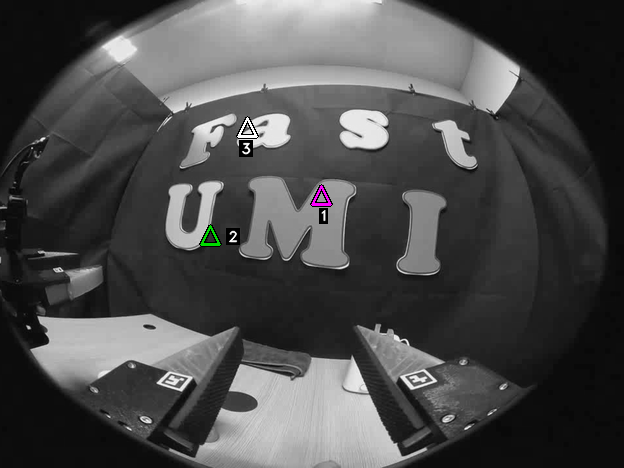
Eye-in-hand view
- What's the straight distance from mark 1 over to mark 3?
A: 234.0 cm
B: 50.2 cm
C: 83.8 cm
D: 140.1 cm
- B
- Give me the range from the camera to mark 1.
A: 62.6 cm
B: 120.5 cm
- A
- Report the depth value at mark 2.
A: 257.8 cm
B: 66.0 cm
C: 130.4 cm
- B
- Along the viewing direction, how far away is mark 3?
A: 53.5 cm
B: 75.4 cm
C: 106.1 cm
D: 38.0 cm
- B
